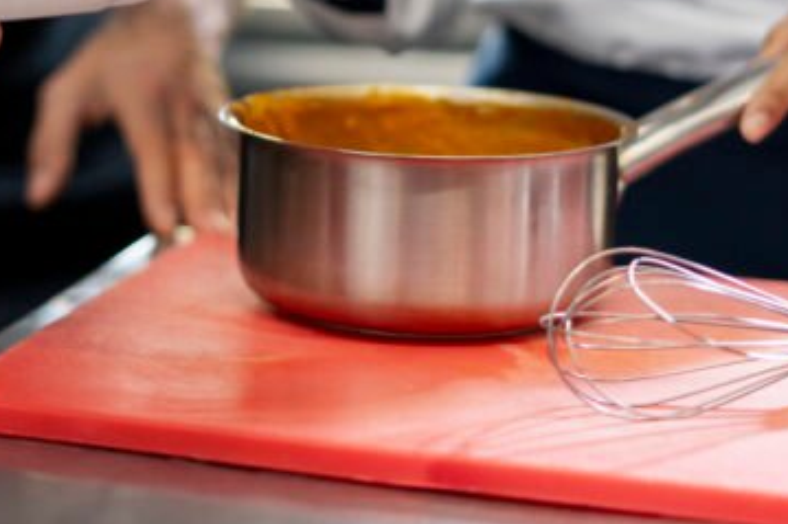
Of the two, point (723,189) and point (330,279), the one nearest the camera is point (330,279).
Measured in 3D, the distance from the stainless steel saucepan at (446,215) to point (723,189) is 0.41m.
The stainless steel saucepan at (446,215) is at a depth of 1.17m.
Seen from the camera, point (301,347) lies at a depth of 1.21m.
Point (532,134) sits 1.32m from the camera.
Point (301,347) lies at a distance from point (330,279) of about 0.04m.
